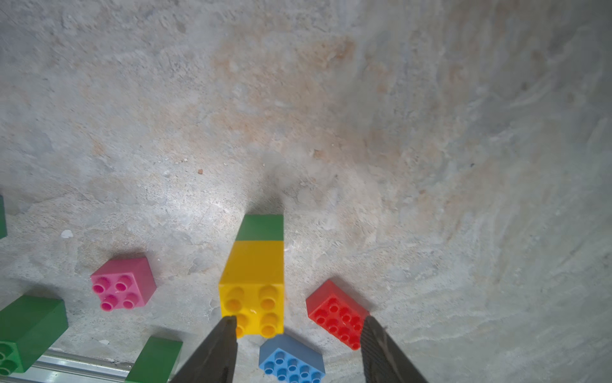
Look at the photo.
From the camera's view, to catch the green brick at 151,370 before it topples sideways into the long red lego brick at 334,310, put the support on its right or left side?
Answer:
right
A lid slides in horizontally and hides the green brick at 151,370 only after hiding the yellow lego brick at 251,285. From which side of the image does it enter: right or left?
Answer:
right
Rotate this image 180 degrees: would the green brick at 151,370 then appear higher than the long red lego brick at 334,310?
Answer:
yes
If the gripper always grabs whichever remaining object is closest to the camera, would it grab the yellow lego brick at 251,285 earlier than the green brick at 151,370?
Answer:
yes
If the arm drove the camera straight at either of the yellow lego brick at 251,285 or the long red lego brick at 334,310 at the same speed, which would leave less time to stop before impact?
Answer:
the yellow lego brick
